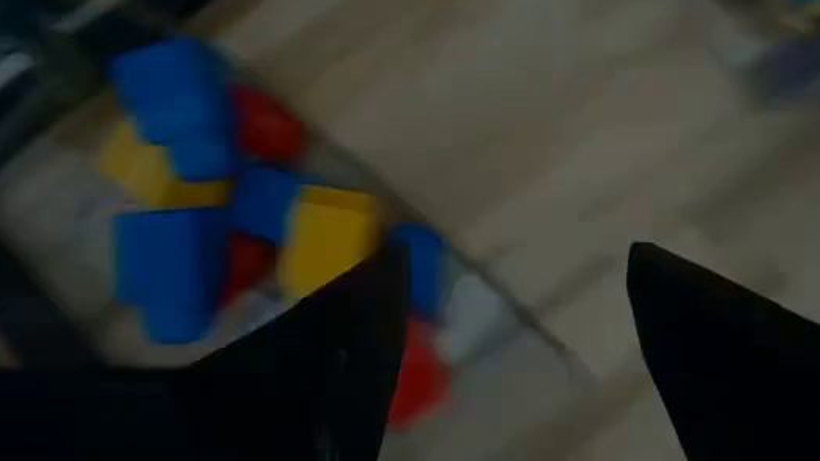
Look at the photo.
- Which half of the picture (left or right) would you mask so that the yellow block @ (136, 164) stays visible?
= right
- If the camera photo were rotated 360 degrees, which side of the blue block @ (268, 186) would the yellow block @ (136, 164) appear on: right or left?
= left
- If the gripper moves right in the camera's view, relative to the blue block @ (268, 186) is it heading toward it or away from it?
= away from it
